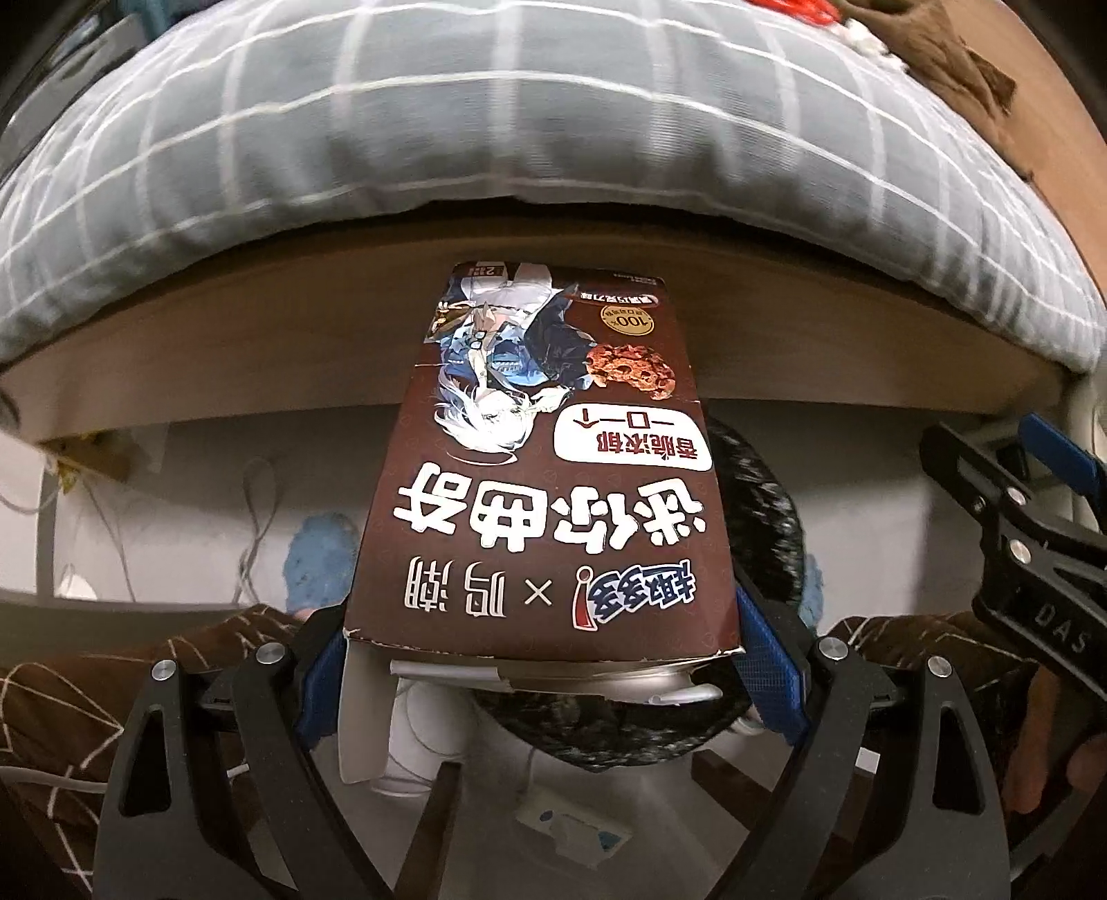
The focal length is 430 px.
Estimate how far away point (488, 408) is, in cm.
11.4
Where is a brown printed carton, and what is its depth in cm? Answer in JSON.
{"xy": [547, 511], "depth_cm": 9.8}
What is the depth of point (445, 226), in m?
0.151
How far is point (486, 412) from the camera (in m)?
0.113
